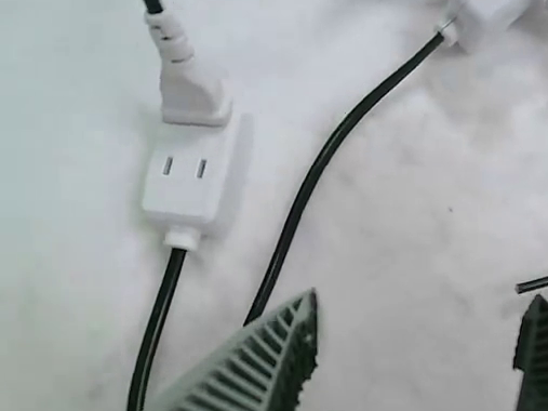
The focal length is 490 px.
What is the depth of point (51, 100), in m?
0.183
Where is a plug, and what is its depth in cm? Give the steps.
Pixel: (186, 200)
Edge pixels: (181, 248), (196, 128)
Span in the image = sqrt((196 - 181)^2 + (248 - 128)^2) = 121 px
Actual span: about 3.8 cm
Distance = focal length * actual span / span in the image = 490 * 3.8 / 121 = 15.4 cm
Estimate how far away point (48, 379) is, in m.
0.163
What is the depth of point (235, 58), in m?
0.181
